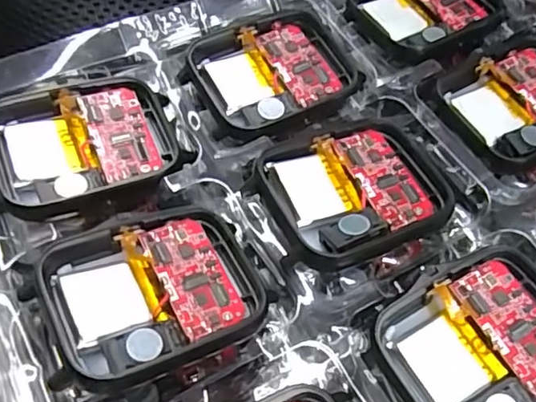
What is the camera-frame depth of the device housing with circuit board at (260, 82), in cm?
16.2
